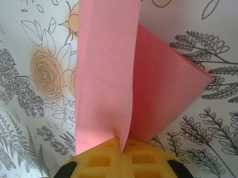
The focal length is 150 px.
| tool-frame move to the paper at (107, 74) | Left by 0.7 cm, up by 4.7 cm and forward by 0.2 cm |
